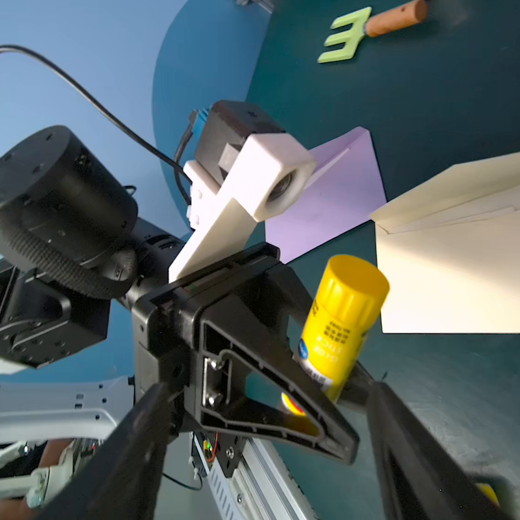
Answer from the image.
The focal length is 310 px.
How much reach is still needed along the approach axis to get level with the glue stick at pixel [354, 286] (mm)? 30
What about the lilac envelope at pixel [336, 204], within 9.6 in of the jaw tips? Nope
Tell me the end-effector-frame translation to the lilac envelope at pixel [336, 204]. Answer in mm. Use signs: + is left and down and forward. [-90, 67, 313]
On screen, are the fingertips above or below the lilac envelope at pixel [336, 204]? Below
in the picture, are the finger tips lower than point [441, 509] Nope
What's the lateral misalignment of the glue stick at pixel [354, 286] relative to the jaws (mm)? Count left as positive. -28
